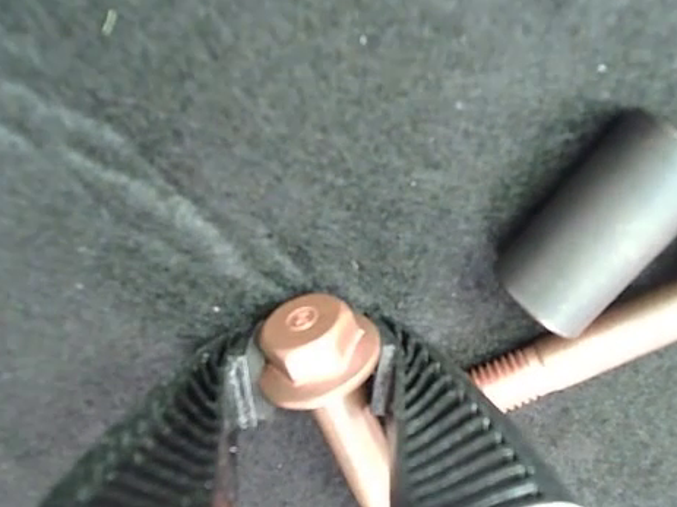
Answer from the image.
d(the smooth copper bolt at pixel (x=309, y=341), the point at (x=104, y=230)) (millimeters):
35
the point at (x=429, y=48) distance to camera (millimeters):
89
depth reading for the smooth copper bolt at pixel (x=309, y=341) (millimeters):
99
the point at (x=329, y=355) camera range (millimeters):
100
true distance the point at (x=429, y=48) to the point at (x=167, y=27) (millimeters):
35
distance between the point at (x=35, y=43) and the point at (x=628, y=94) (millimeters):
81
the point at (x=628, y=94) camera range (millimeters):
93
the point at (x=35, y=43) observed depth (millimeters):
89
